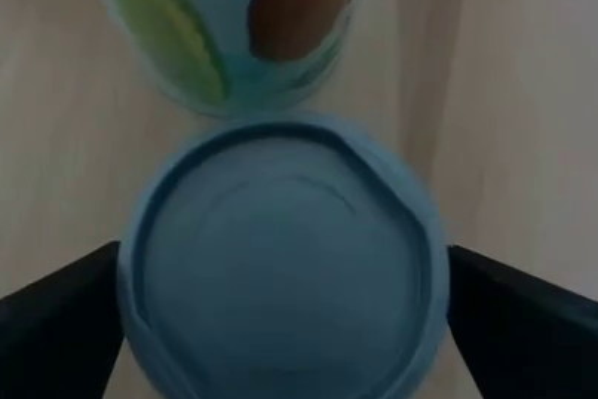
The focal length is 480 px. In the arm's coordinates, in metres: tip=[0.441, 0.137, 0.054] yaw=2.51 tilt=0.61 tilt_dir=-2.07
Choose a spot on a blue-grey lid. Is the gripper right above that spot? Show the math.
Blue-grey lid: pixel (279, 273)
Spot straight below the gripper: (296, 270)
Gap right in the image ≈ -0.004 m
Gap up in the image ≈ -0.002 m
Image right, in the arm's axes = (cos(yaw), sin(yaw)) = (cos(2.51), sin(2.51)) = (-0.807, 0.590)
Image up, in the arm's axes = (-sin(yaw), cos(yaw)) = (-0.590, -0.807)
Move = gap right × image right + gap up × image up = -0.004 × (-0.807, 0.590) + (-0.002) × (-0.590, -0.807) = (0.004, -0.001) m
Target = tip + move = (0.441, 0.137) + (0.004, -0.001) = (0.445, 0.136) m
Length of the move = √(0.004² + (-0.001)²) = 0.004 m
Lined up (within 0.02 m)? 0.004 < 0.02, so yes
